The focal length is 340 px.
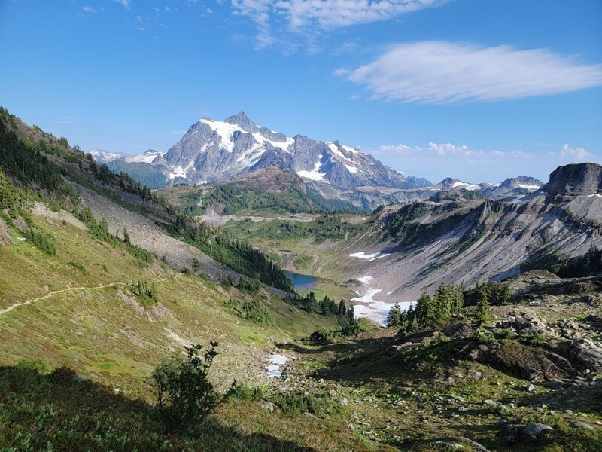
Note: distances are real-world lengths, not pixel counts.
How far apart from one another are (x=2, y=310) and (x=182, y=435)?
3147cm

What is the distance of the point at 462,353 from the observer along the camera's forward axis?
1850 inches

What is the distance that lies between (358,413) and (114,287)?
180 feet

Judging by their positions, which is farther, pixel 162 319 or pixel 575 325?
pixel 162 319

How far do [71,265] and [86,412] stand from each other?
60.2 meters

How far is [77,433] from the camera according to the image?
1238 centimetres

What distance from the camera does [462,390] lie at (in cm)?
3944

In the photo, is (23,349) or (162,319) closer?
(23,349)

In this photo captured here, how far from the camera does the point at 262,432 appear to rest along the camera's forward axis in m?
24.4

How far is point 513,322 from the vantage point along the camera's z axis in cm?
5694

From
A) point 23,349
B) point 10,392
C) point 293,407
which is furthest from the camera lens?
point 293,407

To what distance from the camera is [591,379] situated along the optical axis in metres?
36.1

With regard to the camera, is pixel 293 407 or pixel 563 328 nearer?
pixel 293 407

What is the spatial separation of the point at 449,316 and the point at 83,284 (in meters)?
76.4

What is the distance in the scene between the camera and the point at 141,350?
52156 mm

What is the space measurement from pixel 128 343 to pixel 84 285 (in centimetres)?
1745

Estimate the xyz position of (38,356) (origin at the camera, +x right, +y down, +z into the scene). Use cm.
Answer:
(-2163, 1074, 2794)

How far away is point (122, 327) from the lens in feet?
189

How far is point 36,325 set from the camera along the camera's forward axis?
3775 centimetres

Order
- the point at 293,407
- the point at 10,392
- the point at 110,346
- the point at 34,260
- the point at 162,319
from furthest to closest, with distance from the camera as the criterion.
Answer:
the point at 162,319, the point at 34,260, the point at 110,346, the point at 293,407, the point at 10,392

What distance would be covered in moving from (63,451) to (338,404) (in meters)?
33.6

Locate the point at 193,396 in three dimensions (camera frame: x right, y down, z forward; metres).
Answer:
(-5.98, 9.51, 18.95)

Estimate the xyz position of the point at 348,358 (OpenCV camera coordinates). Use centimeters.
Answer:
(1009, 2833, 7288)
